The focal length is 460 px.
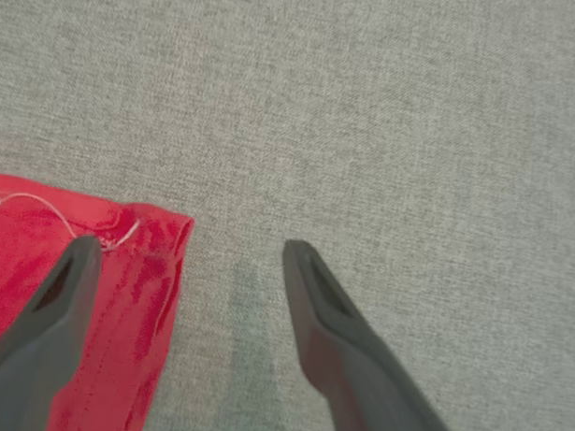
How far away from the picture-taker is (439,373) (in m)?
0.174

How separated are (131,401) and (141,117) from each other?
0.094 meters

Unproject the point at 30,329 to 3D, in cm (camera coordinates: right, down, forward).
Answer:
(-4.3, 2.0, 7.1)

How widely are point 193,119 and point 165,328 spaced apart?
0.235 feet

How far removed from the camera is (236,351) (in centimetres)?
15.1

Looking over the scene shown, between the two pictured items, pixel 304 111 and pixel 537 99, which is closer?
pixel 304 111

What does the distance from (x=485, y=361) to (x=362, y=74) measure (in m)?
0.111

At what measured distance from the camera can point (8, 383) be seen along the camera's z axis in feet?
0.204

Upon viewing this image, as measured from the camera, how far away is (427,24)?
0.195 metres

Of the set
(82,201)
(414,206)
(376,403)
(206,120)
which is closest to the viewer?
(376,403)

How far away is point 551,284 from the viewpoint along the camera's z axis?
194 millimetres

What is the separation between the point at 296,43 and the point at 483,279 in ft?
0.354

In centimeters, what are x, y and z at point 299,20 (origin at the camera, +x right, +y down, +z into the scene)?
(0.4, -7.3, 17.7)

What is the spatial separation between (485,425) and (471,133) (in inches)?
4.10

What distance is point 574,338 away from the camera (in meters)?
0.194

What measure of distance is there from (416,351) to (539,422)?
53mm

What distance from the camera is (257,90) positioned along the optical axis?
0.547 feet

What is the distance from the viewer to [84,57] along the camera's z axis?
14.8cm

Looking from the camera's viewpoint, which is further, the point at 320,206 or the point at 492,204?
the point at 492,204

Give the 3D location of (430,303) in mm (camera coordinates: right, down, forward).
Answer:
(48, 30, 176)

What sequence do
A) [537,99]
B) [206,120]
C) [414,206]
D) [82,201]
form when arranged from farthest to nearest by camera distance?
[537,99] > [414,206] > [206,120] > [82,201]

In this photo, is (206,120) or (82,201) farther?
(206,120)

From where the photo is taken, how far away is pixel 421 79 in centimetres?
18.9
